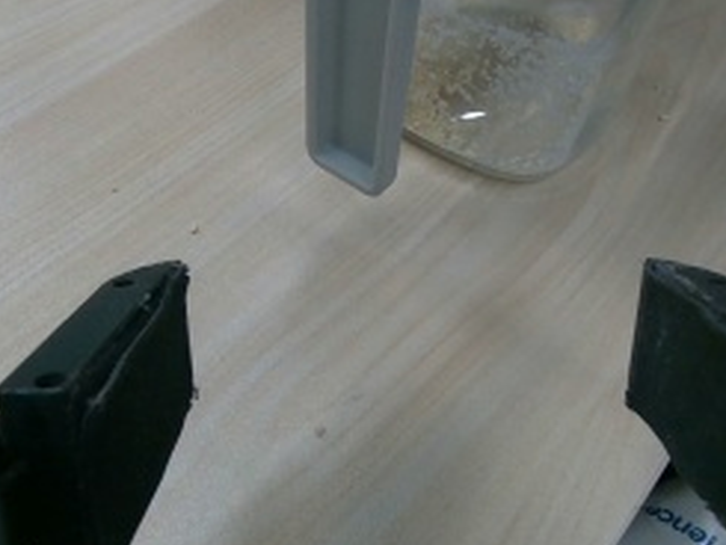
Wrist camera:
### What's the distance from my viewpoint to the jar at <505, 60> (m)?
around 0.147 m

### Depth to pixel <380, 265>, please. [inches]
around 6.4 in

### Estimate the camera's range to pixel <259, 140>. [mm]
around 186 mm

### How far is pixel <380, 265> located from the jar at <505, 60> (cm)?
around 5.7 cm

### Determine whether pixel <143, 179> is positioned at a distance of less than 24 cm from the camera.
yes

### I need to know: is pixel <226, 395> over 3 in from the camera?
yes

